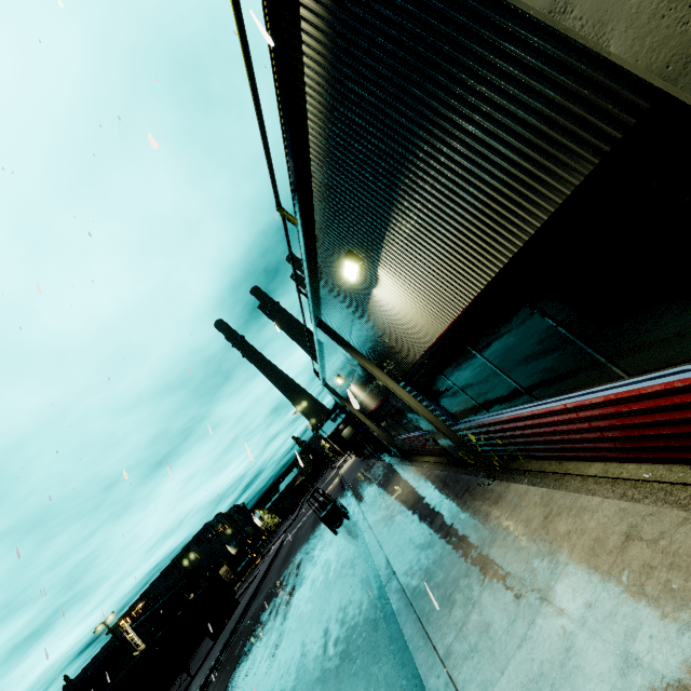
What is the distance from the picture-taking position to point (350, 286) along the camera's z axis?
5828mm

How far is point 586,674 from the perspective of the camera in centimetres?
266

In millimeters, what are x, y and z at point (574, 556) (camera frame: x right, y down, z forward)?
(2363, 2174, 3559)

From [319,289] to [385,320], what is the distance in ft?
6.02

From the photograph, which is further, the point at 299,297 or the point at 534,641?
the point at 299,297

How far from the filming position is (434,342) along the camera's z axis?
520 cm

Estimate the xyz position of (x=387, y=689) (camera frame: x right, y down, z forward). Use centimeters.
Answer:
(61, 505, 507)

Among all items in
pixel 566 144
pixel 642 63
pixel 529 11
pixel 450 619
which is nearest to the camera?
pixel 642 63

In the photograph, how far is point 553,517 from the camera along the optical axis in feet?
14.0

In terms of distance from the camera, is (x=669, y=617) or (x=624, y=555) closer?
(x=669, y=617)

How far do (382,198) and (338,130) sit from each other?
74cm

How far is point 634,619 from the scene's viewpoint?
266cm

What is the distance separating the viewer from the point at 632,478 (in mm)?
3818

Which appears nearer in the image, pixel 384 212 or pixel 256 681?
pixel 384 212

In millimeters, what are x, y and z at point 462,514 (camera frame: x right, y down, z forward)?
(2180, 3145, 6430)

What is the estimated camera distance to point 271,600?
1970 cm

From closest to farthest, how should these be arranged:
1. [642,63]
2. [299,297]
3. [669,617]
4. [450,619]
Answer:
[642,63] → [669,617] → [450,619] → [299,297]

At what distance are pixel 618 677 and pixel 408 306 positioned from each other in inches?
156

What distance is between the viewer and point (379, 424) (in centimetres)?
1523

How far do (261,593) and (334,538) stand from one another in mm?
13877

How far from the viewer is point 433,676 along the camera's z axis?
3998 mm

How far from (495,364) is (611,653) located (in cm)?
295

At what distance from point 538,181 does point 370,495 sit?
15516 mm
